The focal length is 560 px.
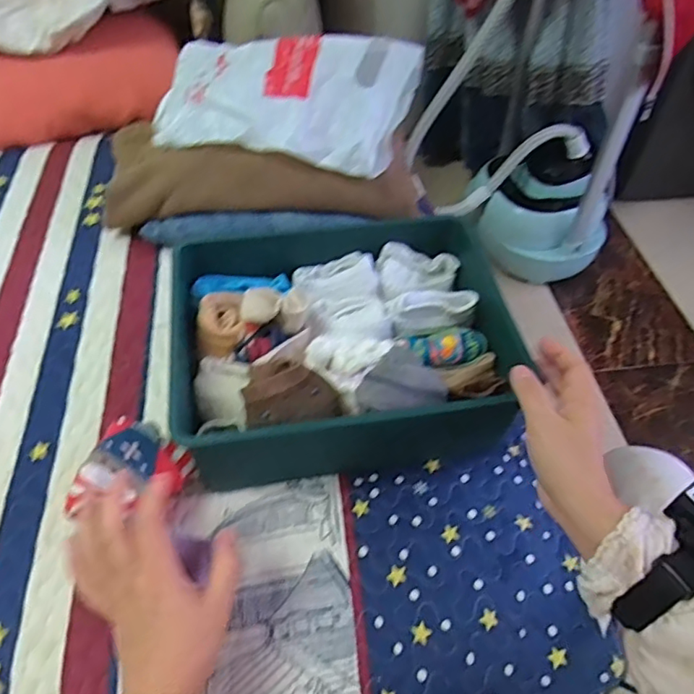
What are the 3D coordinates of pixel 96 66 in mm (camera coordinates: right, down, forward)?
(-409, -458, 916)

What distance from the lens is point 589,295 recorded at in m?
1.320

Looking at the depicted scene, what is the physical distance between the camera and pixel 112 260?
2.298ft

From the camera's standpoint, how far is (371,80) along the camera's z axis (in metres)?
0.651

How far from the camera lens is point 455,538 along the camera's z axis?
1.608ft

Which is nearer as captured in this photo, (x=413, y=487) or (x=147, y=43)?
(x=413, y=487)

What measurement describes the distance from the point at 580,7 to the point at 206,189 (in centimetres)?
87.7

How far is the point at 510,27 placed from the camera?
1201 mm

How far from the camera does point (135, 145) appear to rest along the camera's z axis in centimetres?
79.6

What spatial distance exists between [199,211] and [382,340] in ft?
1.034

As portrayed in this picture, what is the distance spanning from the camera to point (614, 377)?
1.164m

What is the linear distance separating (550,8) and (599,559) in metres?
1.136

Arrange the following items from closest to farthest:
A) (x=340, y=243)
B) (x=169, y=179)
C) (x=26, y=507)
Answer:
(x=26, y=507) < (x=340, y=243) < (x=169, y=179)

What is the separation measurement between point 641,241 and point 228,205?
6.059ft

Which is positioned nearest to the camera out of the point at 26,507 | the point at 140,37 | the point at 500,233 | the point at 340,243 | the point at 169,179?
the point at 26,507

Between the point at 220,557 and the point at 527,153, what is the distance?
3.643 feet

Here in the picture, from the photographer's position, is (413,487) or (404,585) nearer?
(404,585)

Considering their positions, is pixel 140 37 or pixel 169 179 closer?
pixel 169 179

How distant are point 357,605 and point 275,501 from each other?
0.114 m

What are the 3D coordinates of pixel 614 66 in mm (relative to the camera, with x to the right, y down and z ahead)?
(530, -558, 1113)

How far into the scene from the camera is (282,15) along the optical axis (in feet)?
3.035

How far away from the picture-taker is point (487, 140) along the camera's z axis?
1.444m

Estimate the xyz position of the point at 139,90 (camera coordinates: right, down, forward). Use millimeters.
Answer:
(-342, -421, 922)
